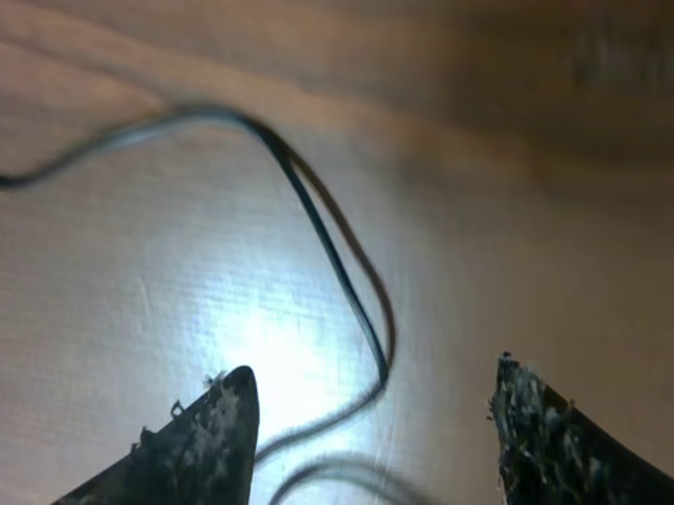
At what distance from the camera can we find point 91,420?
0.20 metres

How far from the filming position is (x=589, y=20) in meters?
0.13

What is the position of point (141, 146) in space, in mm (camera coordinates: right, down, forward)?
(-68, -37, 163)

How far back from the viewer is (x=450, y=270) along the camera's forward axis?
16.0 cm

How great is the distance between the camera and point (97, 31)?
0.15 meters

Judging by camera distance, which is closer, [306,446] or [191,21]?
[191,21]

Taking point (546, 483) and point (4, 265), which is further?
point (4, 265)

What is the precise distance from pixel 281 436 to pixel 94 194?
118 mm

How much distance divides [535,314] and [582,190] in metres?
0.05

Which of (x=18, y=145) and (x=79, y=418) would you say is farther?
(x=79, y=418)

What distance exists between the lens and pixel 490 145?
14.6cm

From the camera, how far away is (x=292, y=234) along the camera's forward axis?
16.4 centimetres

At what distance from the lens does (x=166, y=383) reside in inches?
7.47

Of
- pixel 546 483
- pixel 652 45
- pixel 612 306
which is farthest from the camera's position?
pixel 612 306

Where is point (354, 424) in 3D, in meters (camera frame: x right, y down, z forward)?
(0.007, 0.069, 0.182)

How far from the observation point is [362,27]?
14.2 cm

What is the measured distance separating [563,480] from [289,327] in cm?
12.0

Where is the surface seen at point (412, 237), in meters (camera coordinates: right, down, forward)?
(0.027, -0.005, 0.159)

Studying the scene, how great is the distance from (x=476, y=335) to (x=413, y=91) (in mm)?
89

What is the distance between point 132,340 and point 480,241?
0.459 ft

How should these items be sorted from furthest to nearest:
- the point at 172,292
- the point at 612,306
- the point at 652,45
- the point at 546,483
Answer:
the point at 172,292, the point at 612,306, the point at 652,45, the point at 546,483

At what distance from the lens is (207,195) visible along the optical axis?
16.5 centimetres
